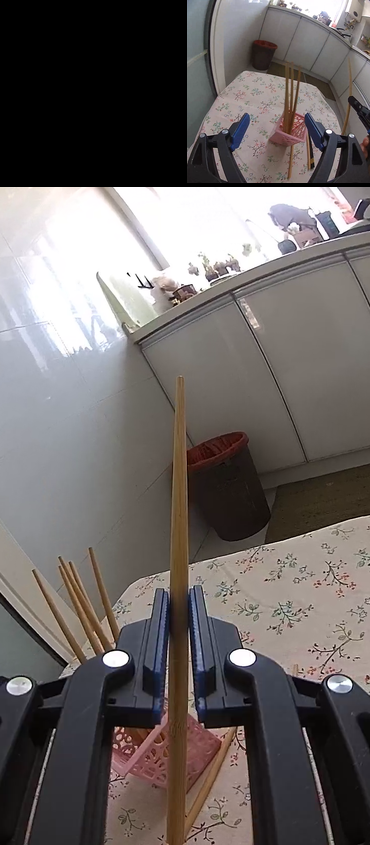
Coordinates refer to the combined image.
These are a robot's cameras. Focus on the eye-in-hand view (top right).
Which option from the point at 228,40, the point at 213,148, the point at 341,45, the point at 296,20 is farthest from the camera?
the point at 341,45

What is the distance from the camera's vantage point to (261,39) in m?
0.948

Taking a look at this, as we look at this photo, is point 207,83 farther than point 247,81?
No

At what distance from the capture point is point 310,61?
107.6 centimetres

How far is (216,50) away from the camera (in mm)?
203

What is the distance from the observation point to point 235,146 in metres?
0.062

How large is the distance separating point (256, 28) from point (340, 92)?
4.149 feet

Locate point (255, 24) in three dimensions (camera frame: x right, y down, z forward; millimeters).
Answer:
(-220, -655, 649)

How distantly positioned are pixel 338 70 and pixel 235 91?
4.397 feet

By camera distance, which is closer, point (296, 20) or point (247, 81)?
point (247, 81)

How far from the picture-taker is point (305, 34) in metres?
0.844

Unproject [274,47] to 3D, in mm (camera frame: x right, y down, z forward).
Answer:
(-35, -439, 787)

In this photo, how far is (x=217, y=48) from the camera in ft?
0.669

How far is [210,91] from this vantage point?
26.9cm

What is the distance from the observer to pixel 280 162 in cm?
19.8

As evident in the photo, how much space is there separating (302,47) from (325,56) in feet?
1.134

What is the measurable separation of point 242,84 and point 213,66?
16.6cm
